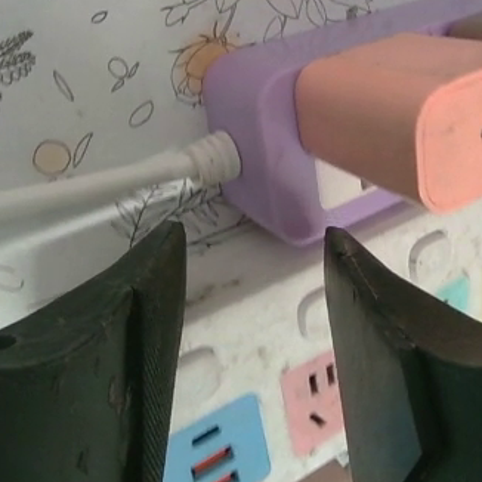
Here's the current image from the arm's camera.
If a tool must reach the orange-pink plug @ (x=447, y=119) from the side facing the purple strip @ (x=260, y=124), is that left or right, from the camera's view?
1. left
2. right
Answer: 1
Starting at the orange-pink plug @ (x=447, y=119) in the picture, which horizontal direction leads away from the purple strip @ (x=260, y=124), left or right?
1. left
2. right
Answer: 2
